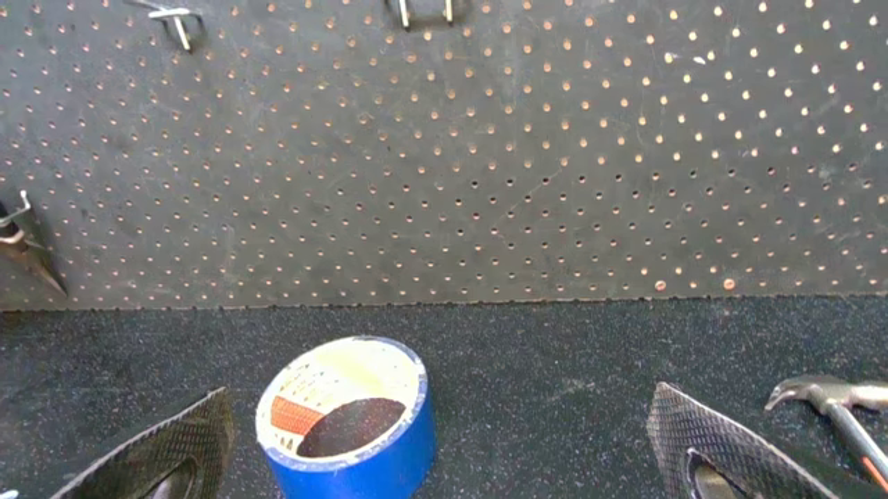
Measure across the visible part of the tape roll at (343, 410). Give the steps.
Physical size ≈ 8.9 cm
Edges: (257, 417), (432, 417)
Apparent size = 432 - 257 = 175 px
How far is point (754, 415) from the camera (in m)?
0.258
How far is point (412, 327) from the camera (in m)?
0.358
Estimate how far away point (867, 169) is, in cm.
29.7
